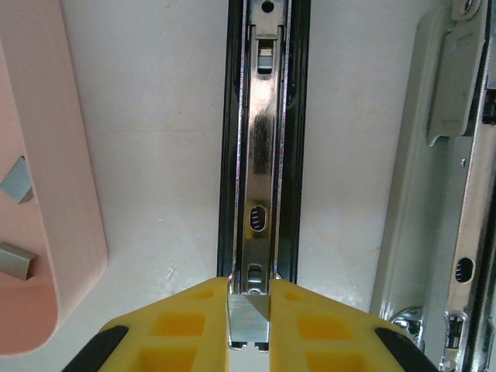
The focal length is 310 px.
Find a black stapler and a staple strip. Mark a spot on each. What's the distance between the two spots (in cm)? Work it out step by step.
Black stapler: pixel (263, 139), depth ≈ 10.2 cm
Staple strip: pixel (248, 319), depth ≈ 9.5 cm
Gap in the image plane ≈ 5.8 cm
Depth gap = 10.2 - 9.5 = 0.7 cm
Straight-line distance = √(gap in the image plane² + depth gap²) = √(5.8² + 0.7²) = 5.8 cm
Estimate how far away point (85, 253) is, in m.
0.124
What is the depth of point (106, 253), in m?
0.146
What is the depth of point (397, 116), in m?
0.126
